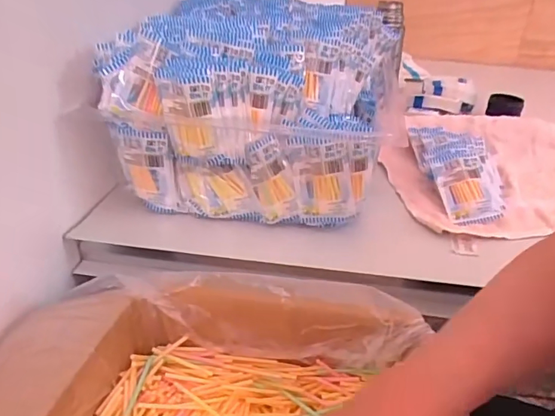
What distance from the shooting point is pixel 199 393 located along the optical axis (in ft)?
1.324

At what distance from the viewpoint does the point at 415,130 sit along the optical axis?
741 millimetres

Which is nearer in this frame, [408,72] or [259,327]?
[259,327]

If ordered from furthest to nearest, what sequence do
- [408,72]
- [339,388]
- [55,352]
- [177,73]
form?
1. [408,72]
2. [177,73]
3. [339,388]
4. [55,352]

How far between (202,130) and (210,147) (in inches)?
0.88

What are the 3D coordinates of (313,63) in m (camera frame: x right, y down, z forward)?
(0.044, -0.177, 0.581)

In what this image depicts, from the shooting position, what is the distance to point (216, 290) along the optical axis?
1.341 feet

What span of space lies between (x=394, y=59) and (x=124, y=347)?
697mm

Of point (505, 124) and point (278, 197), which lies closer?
point (278, 197)

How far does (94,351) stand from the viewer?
0.365 m

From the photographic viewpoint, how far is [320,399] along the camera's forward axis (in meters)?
0.405

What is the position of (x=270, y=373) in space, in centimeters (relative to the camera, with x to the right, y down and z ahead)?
(-0.7, 15.3, 42.5)

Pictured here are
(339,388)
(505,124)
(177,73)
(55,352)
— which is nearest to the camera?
(55,352)

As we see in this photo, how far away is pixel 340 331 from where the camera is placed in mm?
399

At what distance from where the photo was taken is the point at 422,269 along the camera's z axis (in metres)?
0.481

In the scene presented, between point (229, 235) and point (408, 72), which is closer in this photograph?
point (229, 235)

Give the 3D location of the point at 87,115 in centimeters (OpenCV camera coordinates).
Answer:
(-19.6, -9.5, 50.2)

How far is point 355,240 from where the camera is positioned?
0.524 metres

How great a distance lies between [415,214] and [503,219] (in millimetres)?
108

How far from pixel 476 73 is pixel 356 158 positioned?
1.102 meters

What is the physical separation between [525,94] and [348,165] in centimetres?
106.0

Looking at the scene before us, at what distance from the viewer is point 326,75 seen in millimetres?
579

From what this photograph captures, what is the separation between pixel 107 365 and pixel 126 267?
18.0 centimetres
